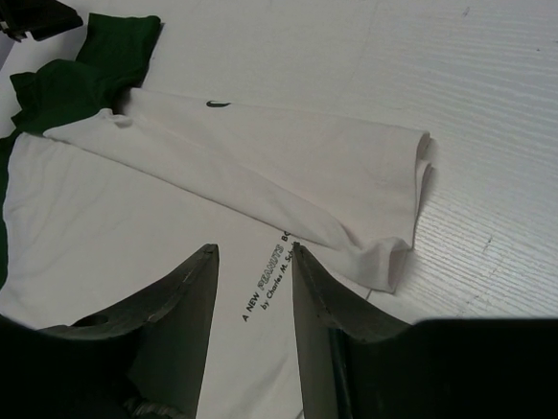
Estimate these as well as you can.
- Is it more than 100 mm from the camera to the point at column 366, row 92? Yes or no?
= Yes
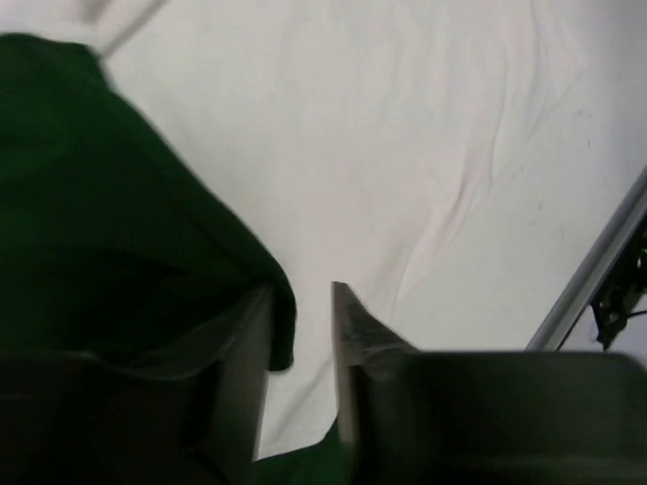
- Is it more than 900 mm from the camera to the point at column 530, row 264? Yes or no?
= No
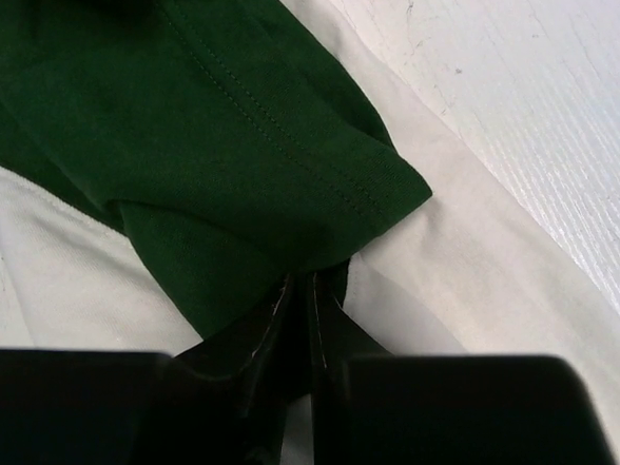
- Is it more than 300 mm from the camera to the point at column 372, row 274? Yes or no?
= No
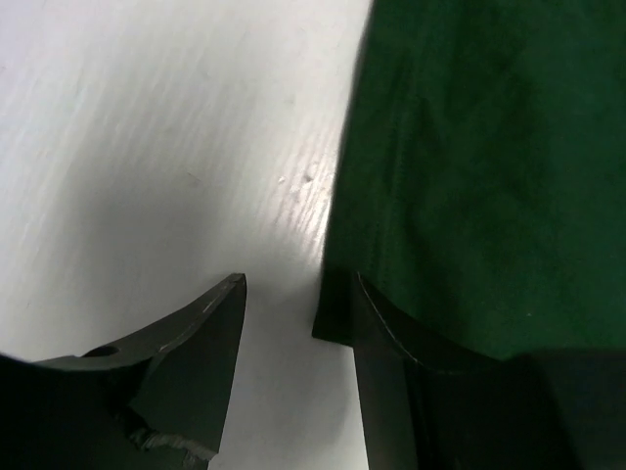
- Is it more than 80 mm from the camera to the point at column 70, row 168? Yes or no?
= Yes
